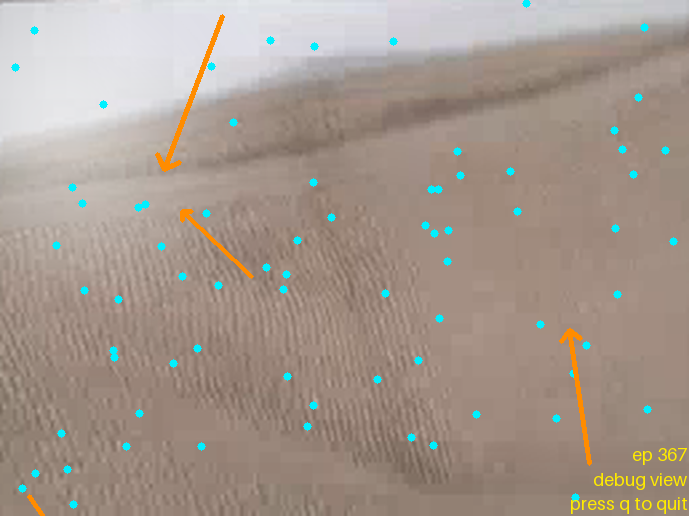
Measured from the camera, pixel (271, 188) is 26 cm away.
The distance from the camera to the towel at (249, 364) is 26 cm.
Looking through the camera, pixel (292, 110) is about 27 cm away.
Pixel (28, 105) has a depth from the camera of 24 cm.
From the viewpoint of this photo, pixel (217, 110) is 26 cm away.
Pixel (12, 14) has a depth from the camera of 24 cm.
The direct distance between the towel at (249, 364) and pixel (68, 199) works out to 6 cm.
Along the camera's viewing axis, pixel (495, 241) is 30 cm out.
